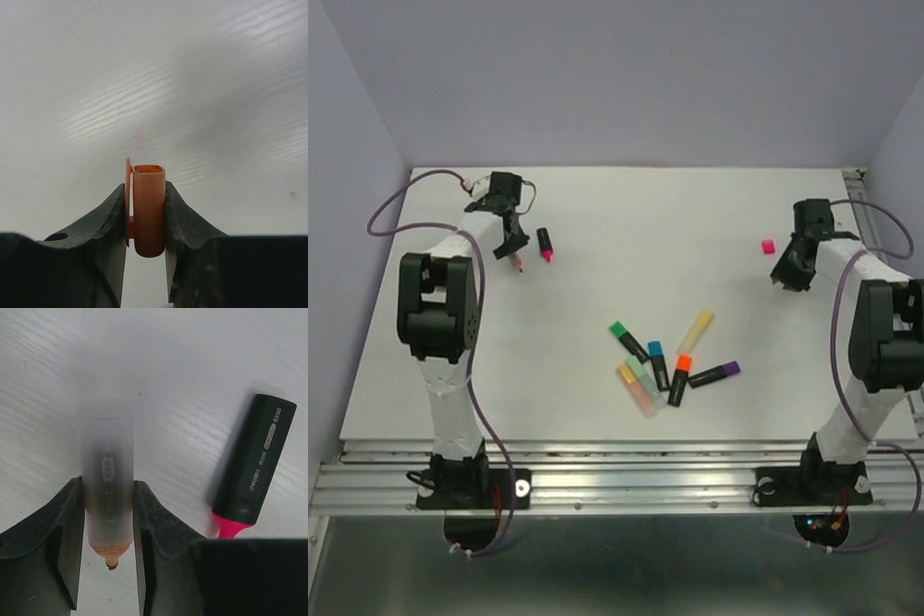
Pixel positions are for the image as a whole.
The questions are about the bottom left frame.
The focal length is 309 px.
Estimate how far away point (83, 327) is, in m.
0.158
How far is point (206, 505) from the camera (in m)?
0.188
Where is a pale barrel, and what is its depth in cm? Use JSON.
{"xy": [107, 456], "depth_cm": 12.6}
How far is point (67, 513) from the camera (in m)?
0.098
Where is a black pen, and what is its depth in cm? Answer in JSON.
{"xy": [253, 459], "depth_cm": 17.0}
